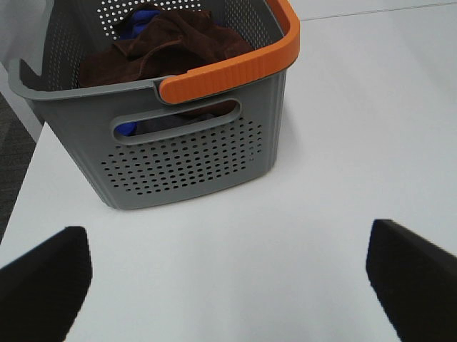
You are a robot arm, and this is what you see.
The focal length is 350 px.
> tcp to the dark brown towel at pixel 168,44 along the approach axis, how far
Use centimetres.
Approximately 37.4 cm.
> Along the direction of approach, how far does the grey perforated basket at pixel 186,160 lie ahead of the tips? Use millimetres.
Approx. 252 mm.
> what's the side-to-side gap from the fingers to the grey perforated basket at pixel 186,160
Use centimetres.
Approximately 4.0 cm to the left.
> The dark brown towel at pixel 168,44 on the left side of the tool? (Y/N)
Y
